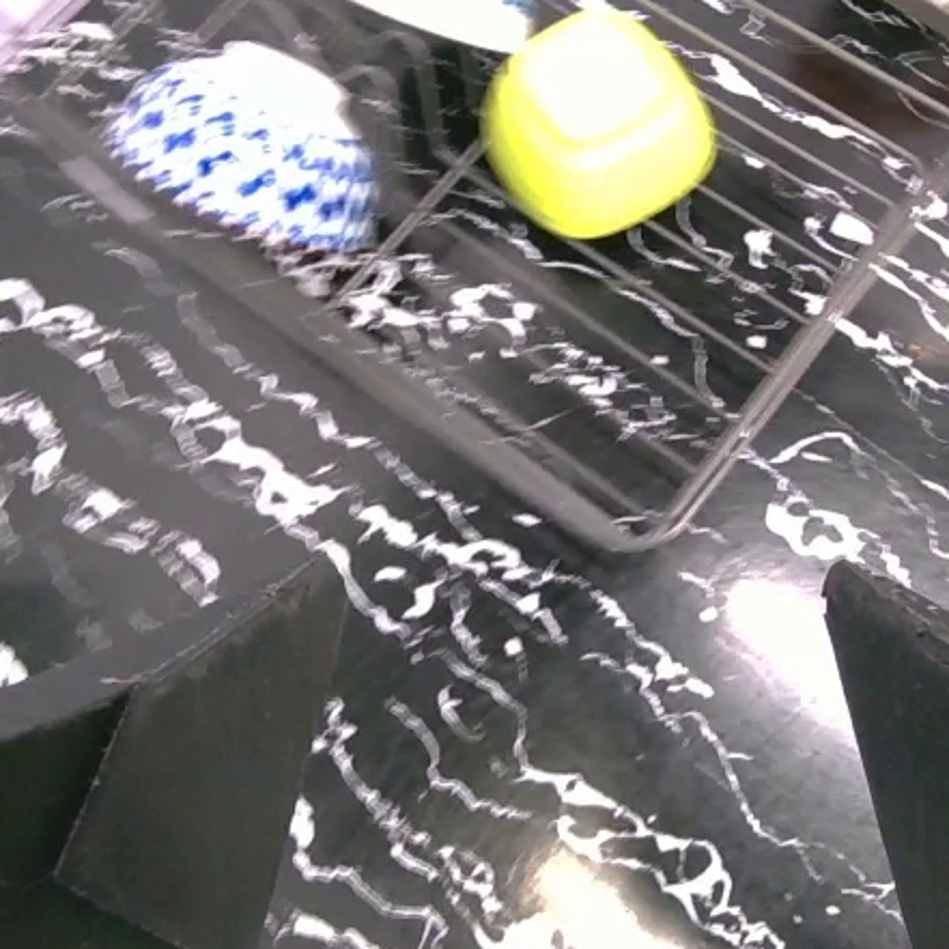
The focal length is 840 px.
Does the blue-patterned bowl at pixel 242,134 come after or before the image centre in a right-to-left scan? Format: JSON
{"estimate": "after"}

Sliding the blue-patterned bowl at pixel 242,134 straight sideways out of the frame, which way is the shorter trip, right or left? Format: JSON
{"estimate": "left"}

